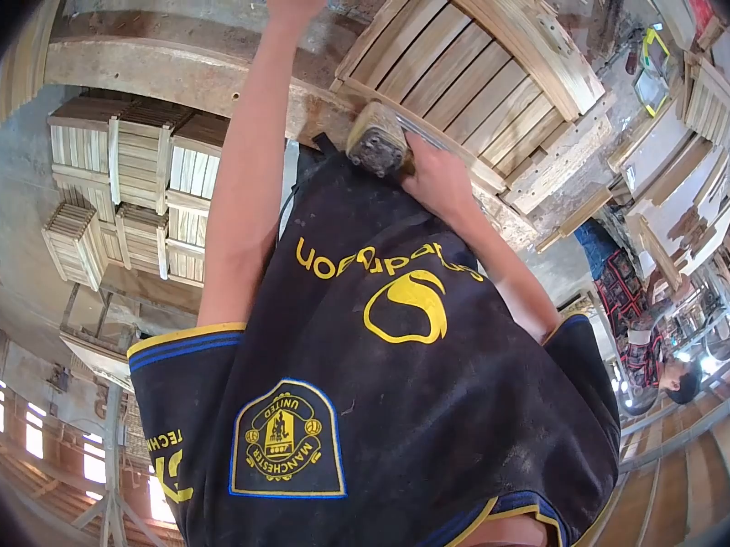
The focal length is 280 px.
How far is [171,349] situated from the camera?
0.157 m

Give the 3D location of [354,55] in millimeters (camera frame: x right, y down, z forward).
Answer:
(-21, -324, 323)

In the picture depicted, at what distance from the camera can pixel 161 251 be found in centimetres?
112.7

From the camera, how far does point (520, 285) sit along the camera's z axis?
1.159ft

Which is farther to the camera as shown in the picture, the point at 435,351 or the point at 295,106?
the point at 295,106

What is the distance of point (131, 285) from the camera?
1.730 meters

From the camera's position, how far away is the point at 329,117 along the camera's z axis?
402mm

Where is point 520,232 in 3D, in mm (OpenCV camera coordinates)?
(422, -112, 676)

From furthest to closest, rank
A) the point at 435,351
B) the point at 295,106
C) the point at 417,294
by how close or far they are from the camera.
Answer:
the point at 295,106 > the point at 417,294 > the point at 435,351

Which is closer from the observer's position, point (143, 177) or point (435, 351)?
point (435, 351)

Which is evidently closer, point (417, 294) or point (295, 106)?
point (417, 294)

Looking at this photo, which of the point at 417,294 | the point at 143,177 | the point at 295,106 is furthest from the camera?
the point at 143,177

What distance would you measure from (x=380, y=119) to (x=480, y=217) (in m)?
0.180

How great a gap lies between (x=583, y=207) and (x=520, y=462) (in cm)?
83.4

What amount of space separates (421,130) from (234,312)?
38.9cm

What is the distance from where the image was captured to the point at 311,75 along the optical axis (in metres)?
0.374

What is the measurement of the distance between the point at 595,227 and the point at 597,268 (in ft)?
0.687

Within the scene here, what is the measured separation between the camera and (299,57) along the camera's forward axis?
348 millimetres

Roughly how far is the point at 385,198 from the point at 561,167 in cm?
48.8

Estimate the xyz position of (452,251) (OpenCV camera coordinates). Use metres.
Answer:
(0.114, -0.030, 0.357)

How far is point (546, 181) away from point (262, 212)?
0.636 meters

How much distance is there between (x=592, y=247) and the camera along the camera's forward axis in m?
1.024

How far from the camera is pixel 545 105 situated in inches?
15.59
